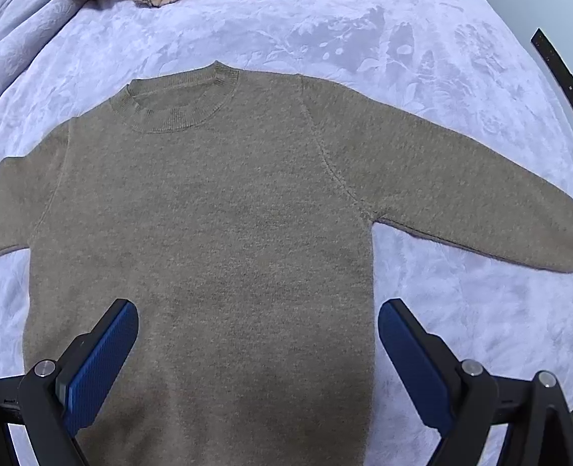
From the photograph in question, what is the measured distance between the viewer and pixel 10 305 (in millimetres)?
282

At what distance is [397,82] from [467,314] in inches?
11.20

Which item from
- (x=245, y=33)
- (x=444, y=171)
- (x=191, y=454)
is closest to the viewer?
(x=191, y=454)

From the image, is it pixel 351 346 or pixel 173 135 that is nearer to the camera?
pixel 351 346

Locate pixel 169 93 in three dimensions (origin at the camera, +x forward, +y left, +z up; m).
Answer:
(0.345, 0.146, 0.178)

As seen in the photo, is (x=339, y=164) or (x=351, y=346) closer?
(x=351, y=346)

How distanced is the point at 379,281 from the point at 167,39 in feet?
1.398

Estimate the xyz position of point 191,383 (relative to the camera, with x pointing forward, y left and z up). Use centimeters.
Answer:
(26.0, 8.7, -14.4)

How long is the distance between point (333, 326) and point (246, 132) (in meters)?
0.224

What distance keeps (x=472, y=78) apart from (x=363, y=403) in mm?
420

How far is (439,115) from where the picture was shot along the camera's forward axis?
0.328m

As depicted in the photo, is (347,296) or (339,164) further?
(339,164)

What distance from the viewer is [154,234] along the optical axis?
0.995ft

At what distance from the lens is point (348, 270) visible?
0.287m

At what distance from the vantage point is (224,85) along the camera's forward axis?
0.342 metres

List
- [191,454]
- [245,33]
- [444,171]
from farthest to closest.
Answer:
[245,33], [444,171], [191,454]

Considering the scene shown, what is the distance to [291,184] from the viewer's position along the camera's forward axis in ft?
1.032

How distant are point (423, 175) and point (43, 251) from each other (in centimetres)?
45.9

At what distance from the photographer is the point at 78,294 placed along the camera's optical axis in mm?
285

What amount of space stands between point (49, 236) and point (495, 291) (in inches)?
20.48

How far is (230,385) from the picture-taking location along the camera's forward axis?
26.1 centimetres

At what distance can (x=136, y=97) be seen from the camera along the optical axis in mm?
344

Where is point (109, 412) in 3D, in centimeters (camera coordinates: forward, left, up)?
(24.6, 17.9, -19.3)
